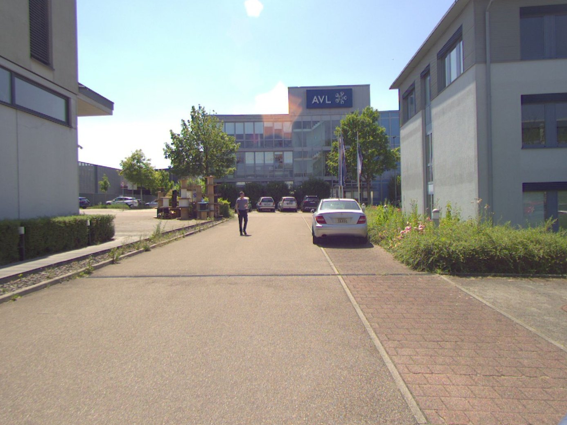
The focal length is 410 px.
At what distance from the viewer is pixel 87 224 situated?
11613mm

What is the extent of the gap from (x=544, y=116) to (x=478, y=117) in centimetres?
241

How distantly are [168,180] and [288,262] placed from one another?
65.6 m

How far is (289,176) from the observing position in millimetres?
50173

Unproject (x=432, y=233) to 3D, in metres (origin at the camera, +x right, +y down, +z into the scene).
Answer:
(3.10, 0.41, 8.69)

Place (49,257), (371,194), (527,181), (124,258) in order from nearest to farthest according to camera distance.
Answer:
(49,257), (124,258), (527,181), (371,194)

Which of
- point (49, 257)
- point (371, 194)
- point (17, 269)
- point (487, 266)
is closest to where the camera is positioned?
point (17, 269)

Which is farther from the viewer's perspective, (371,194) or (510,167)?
(371,194)

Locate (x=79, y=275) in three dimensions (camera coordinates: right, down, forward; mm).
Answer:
(-4198, 1244, 8193)

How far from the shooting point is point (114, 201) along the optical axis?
193ft

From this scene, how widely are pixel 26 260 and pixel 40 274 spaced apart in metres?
1.43

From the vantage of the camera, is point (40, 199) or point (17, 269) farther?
point (40, 199)

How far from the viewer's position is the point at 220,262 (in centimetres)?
941

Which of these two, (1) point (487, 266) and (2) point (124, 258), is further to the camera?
(2) point (124, 258)

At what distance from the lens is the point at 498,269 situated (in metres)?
8.18

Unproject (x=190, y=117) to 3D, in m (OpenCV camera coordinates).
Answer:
(-9.26, -9.15, 39.97)

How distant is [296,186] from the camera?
4675 centimetres

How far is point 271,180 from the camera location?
165 feet

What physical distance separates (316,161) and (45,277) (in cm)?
4618

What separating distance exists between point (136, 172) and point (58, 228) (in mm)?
37990

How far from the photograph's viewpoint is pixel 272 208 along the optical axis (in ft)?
134

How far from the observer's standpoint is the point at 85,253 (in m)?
9.60

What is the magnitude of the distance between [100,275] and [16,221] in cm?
228
